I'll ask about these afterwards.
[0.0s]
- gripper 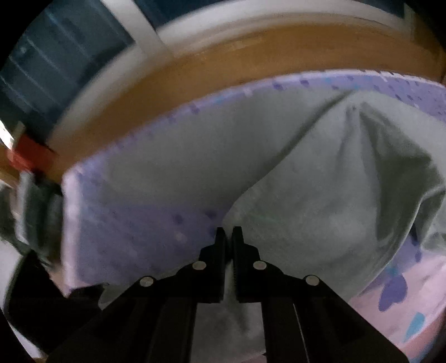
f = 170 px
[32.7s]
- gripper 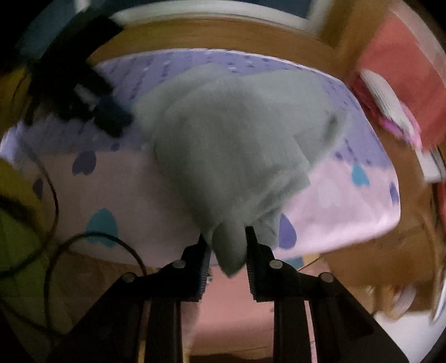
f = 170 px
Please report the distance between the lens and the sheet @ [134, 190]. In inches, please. 6.4
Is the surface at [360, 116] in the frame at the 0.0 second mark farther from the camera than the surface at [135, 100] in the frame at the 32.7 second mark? no
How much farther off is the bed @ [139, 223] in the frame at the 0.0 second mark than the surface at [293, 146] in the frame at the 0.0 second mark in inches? 1.4
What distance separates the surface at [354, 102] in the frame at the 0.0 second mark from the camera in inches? 6.1
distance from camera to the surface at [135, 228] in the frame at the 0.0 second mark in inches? 8.4
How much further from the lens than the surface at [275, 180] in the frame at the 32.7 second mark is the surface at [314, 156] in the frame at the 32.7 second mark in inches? 2.0
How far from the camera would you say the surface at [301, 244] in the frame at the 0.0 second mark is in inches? 5.7
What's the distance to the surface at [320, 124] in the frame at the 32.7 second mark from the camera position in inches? 8.4
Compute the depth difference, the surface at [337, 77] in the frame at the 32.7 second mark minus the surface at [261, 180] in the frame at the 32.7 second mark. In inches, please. 8.8
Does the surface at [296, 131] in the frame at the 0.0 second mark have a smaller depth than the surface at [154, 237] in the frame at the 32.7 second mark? no
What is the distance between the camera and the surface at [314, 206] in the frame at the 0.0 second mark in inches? 6.0
